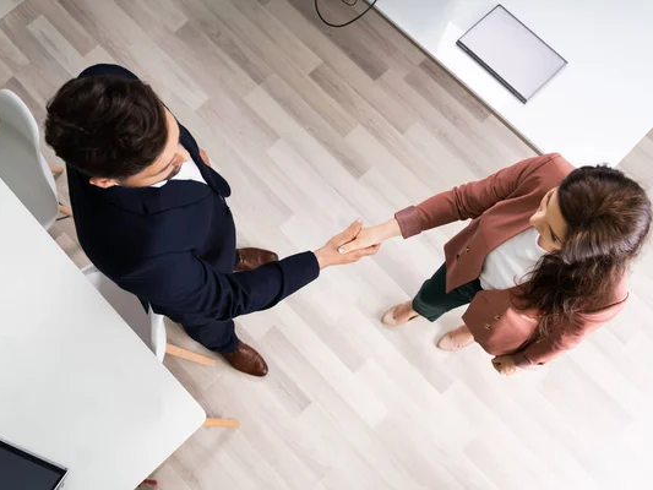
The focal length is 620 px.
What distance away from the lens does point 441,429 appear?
7.88 ft

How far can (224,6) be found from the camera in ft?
9.46

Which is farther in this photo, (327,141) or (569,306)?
(327,141)

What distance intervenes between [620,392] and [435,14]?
172cm

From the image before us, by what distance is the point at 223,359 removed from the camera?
2446 millimetres

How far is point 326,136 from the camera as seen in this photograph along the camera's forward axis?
2.71m

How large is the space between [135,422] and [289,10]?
2.04 metres

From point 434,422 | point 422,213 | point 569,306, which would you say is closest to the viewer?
point 569,306

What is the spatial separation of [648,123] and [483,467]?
58.4 inches

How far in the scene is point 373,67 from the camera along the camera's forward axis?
2.82 m

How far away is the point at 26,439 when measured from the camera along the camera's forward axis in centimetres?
157

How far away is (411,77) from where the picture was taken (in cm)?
280

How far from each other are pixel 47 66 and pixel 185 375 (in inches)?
59.8

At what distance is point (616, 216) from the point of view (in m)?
1.26

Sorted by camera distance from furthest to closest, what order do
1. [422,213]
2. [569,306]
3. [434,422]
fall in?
[434,422], [422,213], [569,306]

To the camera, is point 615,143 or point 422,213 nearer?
point 422,213

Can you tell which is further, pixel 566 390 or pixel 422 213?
pixel 566 390

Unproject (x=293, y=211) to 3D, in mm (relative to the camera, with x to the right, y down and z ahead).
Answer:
(-139, -142, 2617)

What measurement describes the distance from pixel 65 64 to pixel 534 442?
255 cm

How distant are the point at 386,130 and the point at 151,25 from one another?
1187 millimetres

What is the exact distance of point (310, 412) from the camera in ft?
7.87

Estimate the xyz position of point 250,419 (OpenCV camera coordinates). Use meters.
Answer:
(-0.29, 0.67, 2.39)

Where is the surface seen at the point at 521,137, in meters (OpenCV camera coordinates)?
(0.85, -0.47, 2.71)
